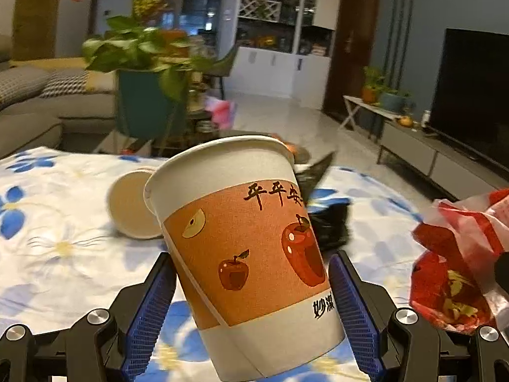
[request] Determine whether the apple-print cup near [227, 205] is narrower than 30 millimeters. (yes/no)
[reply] No
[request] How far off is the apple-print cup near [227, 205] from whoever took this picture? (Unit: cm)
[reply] About 9.6 centimeters
